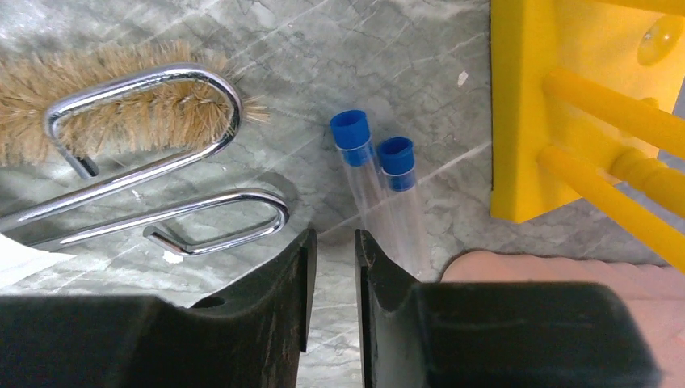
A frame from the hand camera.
How close are the fingertips to the blue cap at (x=348, y=123), distance-wise (mm)? -> 52
left/right distance from the fingertips to the blue-capped tube at (x=396, y=149)
In mm, please. -> 24 right
How far ahead, along the approach direction, is the blue-capped tube at (x=396, y=149) from the gripper fingers (mm)? -> 16
